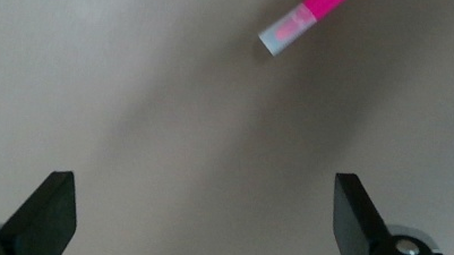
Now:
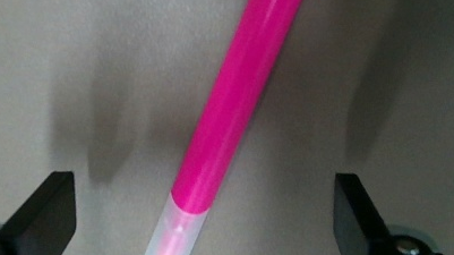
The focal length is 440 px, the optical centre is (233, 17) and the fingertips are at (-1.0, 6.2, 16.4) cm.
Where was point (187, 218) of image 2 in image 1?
[308, 16]
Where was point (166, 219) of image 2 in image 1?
[294, 15]
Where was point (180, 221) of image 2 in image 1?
[303, 17]
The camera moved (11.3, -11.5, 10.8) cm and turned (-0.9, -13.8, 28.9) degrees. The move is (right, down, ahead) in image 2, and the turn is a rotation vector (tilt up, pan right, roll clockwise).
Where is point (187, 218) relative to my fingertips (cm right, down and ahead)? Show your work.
In image 1: (308, 16)
Lens distortion: small
Corrected for the turn = (308, 16) rotated by (0.9, 13.8, -28.9) degrees = (407, -57)
Disparity in y = -57 - 218 = -275 px
Pixels from centre = -57 - 17 = -74 px
Depth = (focal length * move down - pixels from centre * move ahead) / disparity = (440 * (-11.5) - (-74) * 10.8) / (-275) = (-5060 - (-799.2)) / (-275) = -4260.8 / (-275) = 15.5 cm
Right of the camera = (x - centre x) * depth / focal length = (187 - 233) * 15.5 / 440 = -1.6 cm
Down from the camera = (y - centre y) * depth / focal length = (218 - 17) * 15.5 / 440 = 7.1 cm
From the fingertips = (right, down, depth) - fingertips = (-1.6, 7.1, 15.5) - (-1.0, 6.2, 16.4) = (-0.6, 0.9, -0.9) cm
Would closing now pinch that exact spot? yes
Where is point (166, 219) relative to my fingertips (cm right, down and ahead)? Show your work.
In image 1: (294, 15)
Lens distortion: small
Corrected for the turn = (294, 15) rotated by (0.9, 13.8, -28.9) degrees = (392, -51)
Disparity in y = -51 - 219 = -270 px
Pixels from centre = -51 - 17 = -68 px
Depth = (focal length * move down - pixels from centre * move ahead) / disparity = (440 * (-11.5) - (-68) * 10.8) / (-270) = (-5060 - (-734.4)) / (-270) = -4325.6 / (-270) = 16.0 cm
Right of the camera = (x - centre x) * depth / focal length = (166 - 233) * 16.0 / 440 = -2.4 cm
Down from the camera = (y - centre y) * depth / focal length = (219 - 17) * 16.0 / 440 = 7.3 cm
From the fingertips = (right, down, depth) - fingertips = (-2.4, 7.3, 16.0) - (-1.0, 6.2, 16.4) = (-1.4, 1.1, -0.4) cm
Would closing now pinch that exact spot? maybe
